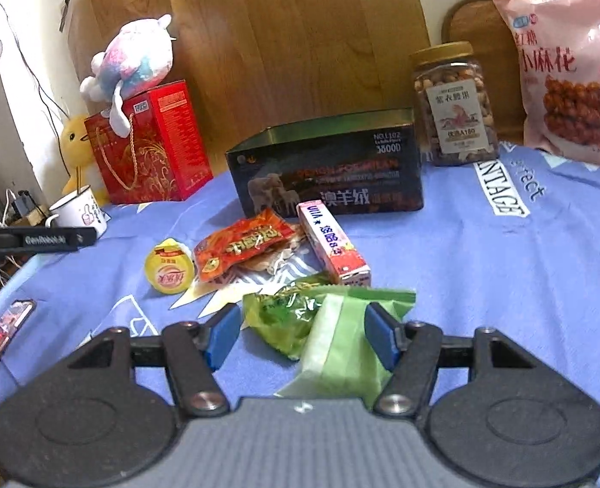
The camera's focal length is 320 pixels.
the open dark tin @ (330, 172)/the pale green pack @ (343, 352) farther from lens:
The open dark tin.
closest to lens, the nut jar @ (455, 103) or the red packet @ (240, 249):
The red packet.
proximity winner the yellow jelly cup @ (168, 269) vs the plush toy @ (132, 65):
The yellow jelly cup.
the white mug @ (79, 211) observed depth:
17.2 inches.
